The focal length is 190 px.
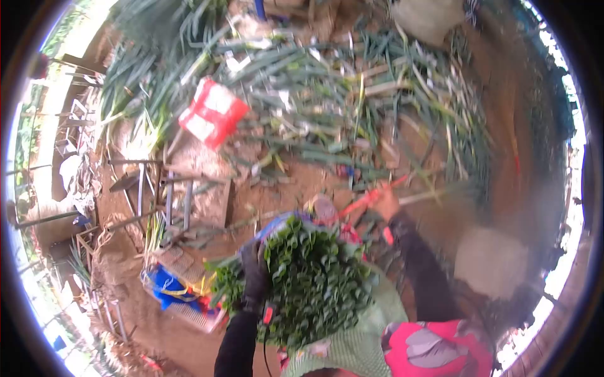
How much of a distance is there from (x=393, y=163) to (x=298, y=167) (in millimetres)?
584

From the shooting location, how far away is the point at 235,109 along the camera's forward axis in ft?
2.52

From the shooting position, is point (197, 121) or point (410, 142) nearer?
point (197, 121)

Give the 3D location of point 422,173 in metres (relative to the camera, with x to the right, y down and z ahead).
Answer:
(0.789, -0.091, 1.083)

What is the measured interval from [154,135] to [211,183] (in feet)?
1.62

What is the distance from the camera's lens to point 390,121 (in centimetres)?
102.6

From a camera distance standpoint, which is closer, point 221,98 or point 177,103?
point 221,98

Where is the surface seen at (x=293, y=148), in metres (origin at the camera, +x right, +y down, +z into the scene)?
(-0.042, -0.212, 1.044)

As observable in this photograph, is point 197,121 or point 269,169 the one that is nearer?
point 197,121

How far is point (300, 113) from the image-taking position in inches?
36.14

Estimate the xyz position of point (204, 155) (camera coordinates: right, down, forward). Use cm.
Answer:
(-57.8, -19.3, 104.4)

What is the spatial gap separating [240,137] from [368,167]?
0.76m

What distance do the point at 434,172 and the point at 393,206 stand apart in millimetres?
891

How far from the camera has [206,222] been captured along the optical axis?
1.08m

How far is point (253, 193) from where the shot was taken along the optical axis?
1.08 meters

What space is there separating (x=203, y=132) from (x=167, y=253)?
0.82 meters

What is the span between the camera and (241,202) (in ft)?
3.52

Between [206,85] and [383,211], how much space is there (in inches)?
35.79

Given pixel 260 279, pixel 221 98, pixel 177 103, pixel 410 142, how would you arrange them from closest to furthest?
pixel 260 279, pixel 221 98, pixel 177 103, pixel 410 142

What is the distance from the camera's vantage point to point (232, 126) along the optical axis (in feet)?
2.57

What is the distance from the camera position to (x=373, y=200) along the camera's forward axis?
57.1 centimetres

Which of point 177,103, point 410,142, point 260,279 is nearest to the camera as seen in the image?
point 260,279

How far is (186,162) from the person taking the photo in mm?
1032
